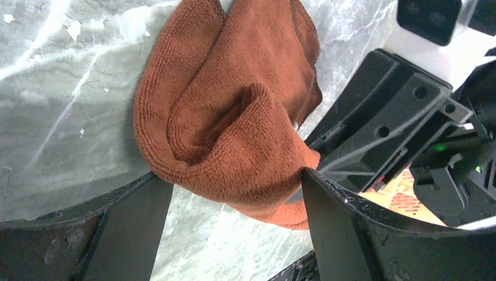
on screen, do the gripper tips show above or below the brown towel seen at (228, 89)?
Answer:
below
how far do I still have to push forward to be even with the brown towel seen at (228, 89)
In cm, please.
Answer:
3.8 cm
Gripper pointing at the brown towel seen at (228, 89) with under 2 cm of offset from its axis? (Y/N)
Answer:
N
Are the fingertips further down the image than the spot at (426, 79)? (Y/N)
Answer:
Y
